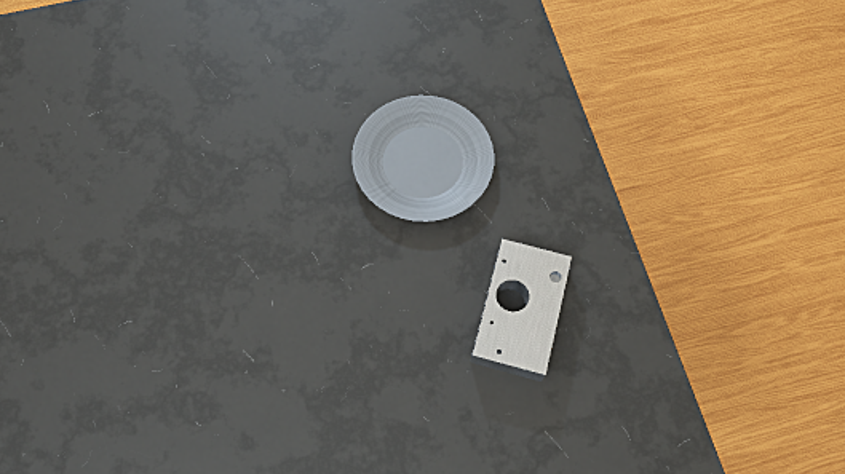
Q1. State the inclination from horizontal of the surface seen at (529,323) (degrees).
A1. 0 degrees

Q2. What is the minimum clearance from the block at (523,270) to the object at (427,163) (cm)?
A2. 7cm

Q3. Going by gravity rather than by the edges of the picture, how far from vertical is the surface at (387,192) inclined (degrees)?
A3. 69 degrees

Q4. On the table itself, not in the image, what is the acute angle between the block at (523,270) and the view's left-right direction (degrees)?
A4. 75 degrees

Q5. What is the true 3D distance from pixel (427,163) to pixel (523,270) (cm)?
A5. 22cm

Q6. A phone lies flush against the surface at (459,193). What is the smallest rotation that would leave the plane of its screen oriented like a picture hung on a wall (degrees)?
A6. 69 degrees

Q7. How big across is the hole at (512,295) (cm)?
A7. 4cm

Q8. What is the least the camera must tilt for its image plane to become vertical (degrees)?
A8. 67 degrees

